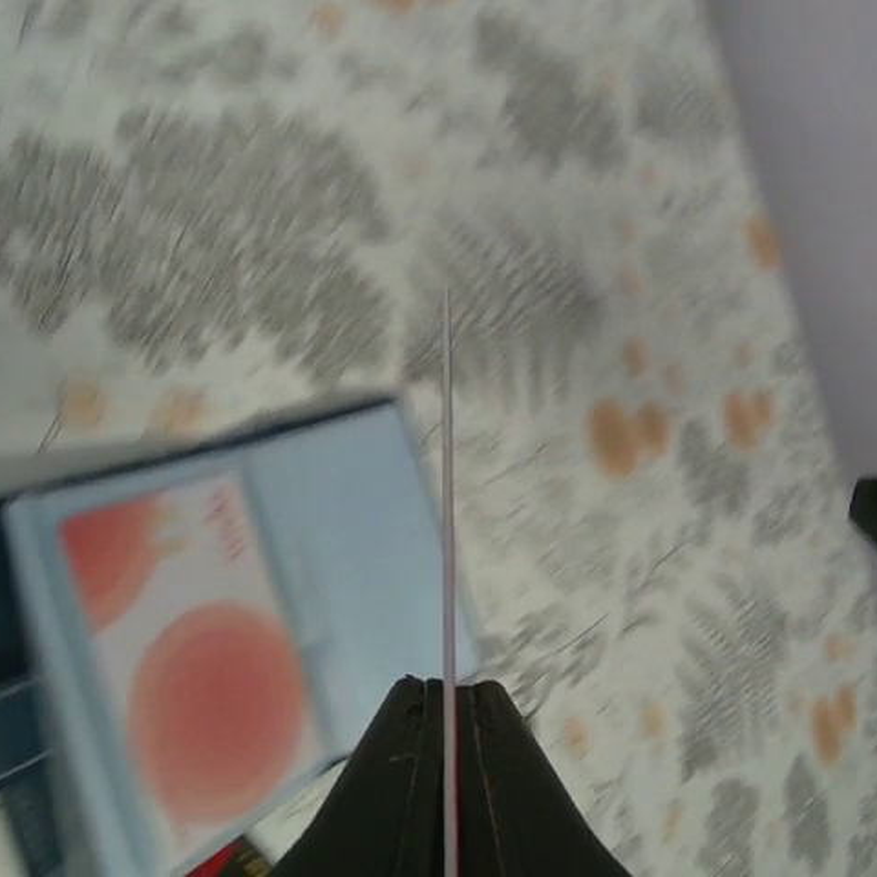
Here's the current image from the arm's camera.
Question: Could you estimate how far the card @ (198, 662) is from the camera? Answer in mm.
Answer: 201 millimeters

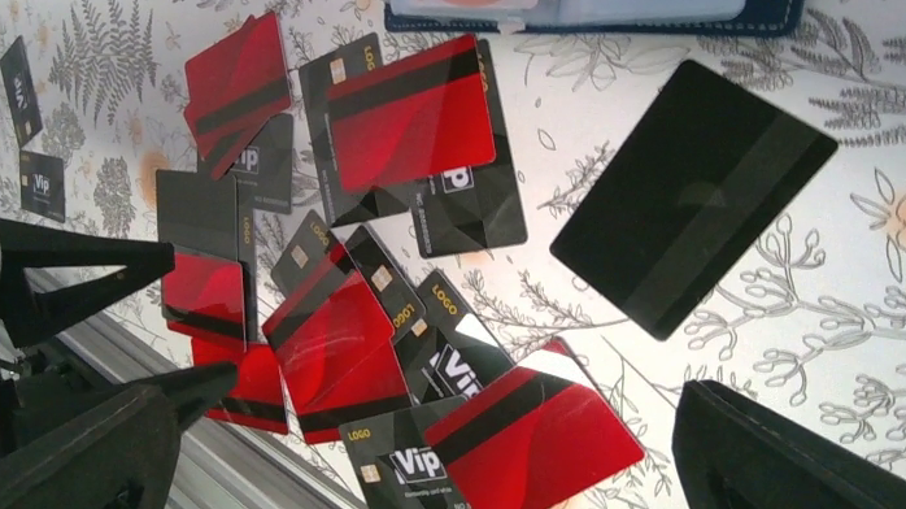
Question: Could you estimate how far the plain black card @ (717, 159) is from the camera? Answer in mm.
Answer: 184 millimeters

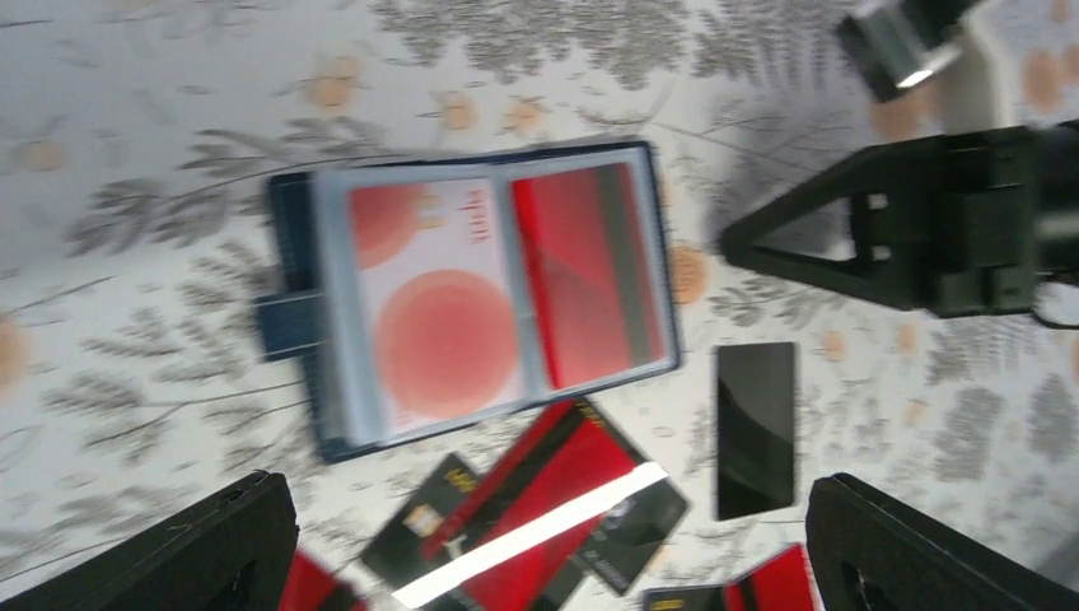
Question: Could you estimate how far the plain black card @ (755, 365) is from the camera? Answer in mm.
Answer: 274 millimeters

